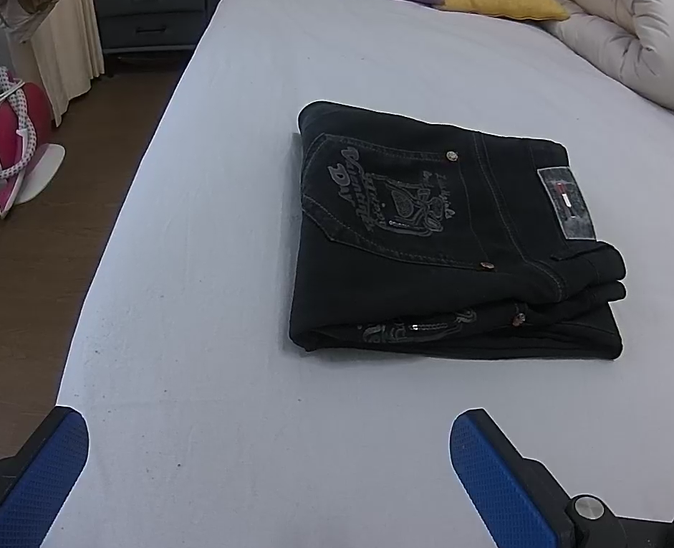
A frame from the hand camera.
Question: How far away from the viewer does the bed located at (282,541) sit?
A: 22 centimetres B: 11 centimetres
Answer: A

Question: distance from camera to the spot at (209,447)?
A: 17 centimetres B: 24 centimetres
Answer: B

Question: For this image, determine the depth of the spot at (294,513).
A: 41 centimetres B: 23 centimetres C: 74 centimetres
Answer: B

Question: What depth does the camera see the spot at (1,544) at?
A: 2 centimetres B: 5 centimetres C: 12 centimetres D: 25 centimetres
Answer: B

Question: What's the spatial distance between the bed located at (282,541) and the spot at (643,296)?
A: 12 centimetres B: 45 centimetres C: 23 centimetres
Answer: B

Question: For this image, determine the depth of the spot at (643,296).
A: 79 centimetres B: 41 centimetres
Answer: B

Question: How far is the spot at (473,389) away from the spot at (209,447)?
A: 35 centimetres B: 19 centimetres
Answer: B

